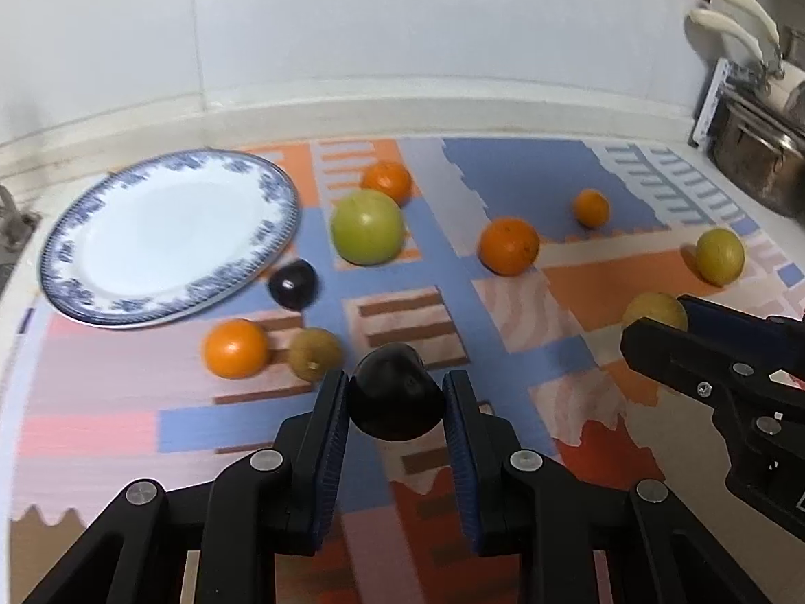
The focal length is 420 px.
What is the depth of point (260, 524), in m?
0.06
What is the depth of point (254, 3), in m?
0.32
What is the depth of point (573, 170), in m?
0.41
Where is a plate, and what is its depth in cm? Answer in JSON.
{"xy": [177, 231], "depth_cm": 29.0}
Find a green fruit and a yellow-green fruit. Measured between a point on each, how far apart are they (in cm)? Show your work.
Green fruit: at (367, 222), depth ~ 25.9 cm
Yellow-green fruit: at (718, 246), depth ~ 27.6 cm
Gap across the image ~ 28.5 cm
Depth gap = 27.6 - 25.9 = 1.7 cm
Straight-line distance = sqrt(gap across the image**2 + depth gap**2) = sqrt(28.5**2 + 1.7**2) = 28.6 cm
